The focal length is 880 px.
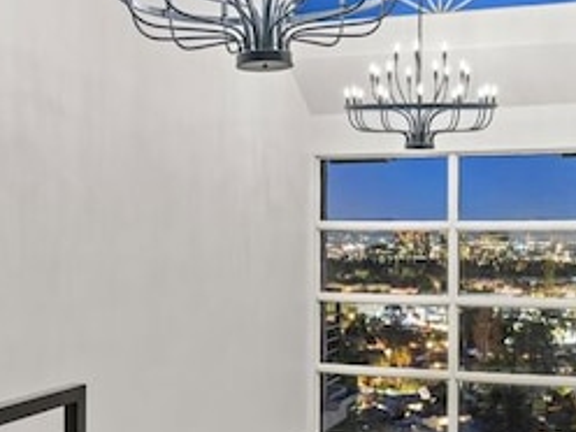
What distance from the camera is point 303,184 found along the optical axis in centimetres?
724

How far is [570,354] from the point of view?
674 cm

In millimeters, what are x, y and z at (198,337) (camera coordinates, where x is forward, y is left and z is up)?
(5274, 529, -731)

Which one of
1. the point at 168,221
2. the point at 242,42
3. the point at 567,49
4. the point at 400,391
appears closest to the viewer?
the point at 242,42

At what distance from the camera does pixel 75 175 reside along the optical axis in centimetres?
404

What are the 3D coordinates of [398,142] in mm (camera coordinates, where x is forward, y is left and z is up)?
(7038, -888, 581)

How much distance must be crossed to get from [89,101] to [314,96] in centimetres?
325

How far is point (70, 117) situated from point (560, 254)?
14.0ft

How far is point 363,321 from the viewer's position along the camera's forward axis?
740 centimetres

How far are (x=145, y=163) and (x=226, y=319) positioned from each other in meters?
1.46

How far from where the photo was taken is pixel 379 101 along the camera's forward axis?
4.89 m

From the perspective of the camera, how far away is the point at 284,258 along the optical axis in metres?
6.81

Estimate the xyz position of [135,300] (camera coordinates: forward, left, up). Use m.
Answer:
(4.56, 0.78, -0.44)

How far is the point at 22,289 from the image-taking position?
368 cm

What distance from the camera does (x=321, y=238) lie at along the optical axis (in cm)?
750

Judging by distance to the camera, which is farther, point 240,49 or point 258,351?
point 258,351

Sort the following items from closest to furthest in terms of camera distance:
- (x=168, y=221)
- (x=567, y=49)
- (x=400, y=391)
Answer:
(x=168, y=221)
(x=567, y=49)
(x=400, y=391)

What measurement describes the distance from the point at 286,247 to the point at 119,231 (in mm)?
2607

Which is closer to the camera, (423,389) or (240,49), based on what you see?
(240,49)

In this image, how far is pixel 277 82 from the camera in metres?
6.62

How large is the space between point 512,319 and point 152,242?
11.2 ft

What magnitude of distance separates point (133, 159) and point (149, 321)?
871 millimetres
